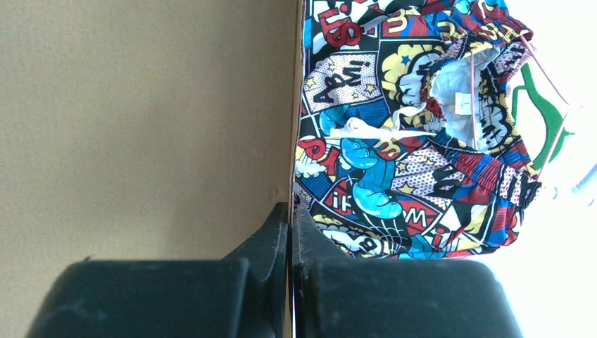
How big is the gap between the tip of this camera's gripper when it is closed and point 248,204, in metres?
0.026

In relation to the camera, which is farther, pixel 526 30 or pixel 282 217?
pixel 526 30

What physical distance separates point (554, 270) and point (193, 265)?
696 millimetres

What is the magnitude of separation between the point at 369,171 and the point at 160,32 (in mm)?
393

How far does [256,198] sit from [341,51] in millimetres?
393

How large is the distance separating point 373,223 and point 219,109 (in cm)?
35.5

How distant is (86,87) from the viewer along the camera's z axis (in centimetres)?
15.6

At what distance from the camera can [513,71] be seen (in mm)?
435

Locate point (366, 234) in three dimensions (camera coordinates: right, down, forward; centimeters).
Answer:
(11.2, 9.5, 47.4)

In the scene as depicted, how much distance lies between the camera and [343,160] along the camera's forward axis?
506 millimetres

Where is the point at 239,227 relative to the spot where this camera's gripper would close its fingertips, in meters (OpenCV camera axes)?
(-0.027, 0.011, 0.015)

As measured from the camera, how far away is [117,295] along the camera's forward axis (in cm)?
3.2

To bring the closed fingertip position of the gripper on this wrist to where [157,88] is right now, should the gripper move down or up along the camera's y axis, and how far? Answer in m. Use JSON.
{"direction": "up", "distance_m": 0.063}

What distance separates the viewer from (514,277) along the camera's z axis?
53.9 cm

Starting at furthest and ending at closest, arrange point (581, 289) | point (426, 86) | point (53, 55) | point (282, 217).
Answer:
1. point (581, 289)
2. point (426, 86)
3. point (53, 55)
4. point (282, 217)

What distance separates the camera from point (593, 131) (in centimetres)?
50.1

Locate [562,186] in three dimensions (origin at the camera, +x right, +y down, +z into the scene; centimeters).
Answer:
(46.3, 2.3, 52.2)

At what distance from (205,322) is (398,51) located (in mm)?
523

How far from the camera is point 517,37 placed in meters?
0.434

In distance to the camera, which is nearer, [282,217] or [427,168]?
[282,217]

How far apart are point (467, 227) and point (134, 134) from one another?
1.395ft

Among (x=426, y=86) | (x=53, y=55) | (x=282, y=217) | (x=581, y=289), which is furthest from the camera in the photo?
(x=581, y=289)

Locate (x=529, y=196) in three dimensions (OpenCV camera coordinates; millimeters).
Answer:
(318, 32, 408)

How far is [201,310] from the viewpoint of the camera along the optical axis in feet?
0.101

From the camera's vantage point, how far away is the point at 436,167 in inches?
17.88

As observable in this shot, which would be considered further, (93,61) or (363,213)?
(363,213)

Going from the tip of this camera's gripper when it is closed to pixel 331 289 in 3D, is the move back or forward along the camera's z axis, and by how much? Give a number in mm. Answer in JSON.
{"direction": "back", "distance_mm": 116}
